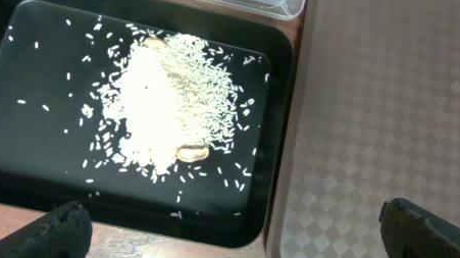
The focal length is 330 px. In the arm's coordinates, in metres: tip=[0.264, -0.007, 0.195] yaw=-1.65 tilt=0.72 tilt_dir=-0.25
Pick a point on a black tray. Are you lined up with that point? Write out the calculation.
Black tray: at (7, 162)
Spot straight below the gripper: (198, 196)
Offset right in the image ≈ -0.162 m
Offset up in the image ≈ 0.026 m
Image right, in the arm's axes = (cos(yaw), sin(yaw)) = (cos(-1.65), sin(-1.65)) = (-0.079, -0.997)
Image up, in the arm's axes = (-sin(yaw), cos(yaw)) = (0.997, -0.079)
Move = offset right × image right + offset up × image up = -0.162 × (-0.079, -0.997) + 0.026 × (0.997, -0.079) = (0.039, 0.159) m
Target = tip + move = (0.264, -0.007) + (0.039, 0.159) = (0.303, 0.152) m
Distance to move = √(0.039² + 0.159²) = 0.164 m
Lined up (within 0.02 m)? 0.164 ≥ 0.02, so no
